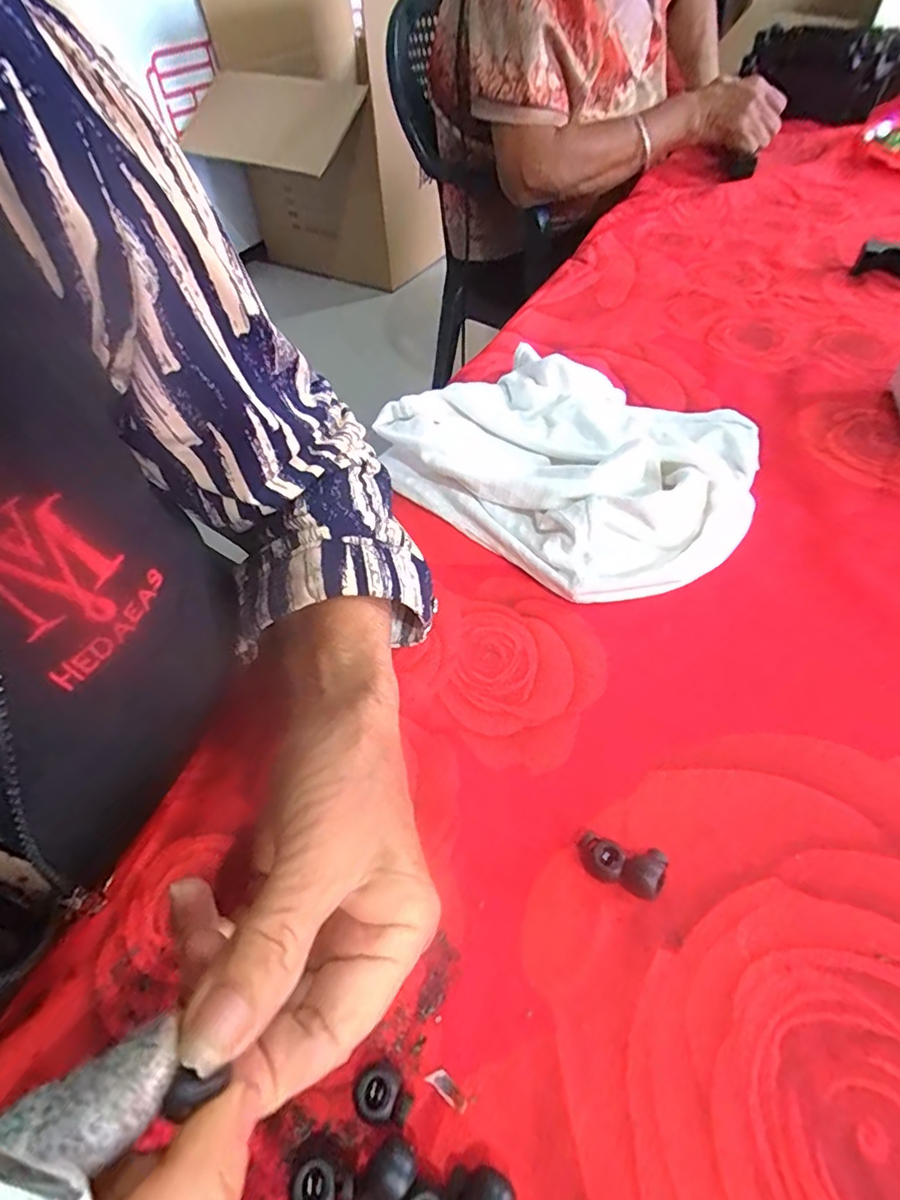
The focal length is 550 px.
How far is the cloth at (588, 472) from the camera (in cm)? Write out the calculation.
Opposite edges: (376, 418), (744, 535)
True size ~ 25.0 cm
Size in the image = sqrt((744 - 376)**2 + (535 - 418)**2) = 386 px
Distance = focal length * true size / size in the image = 550 * 25.0 / 386 = 35.6 cm
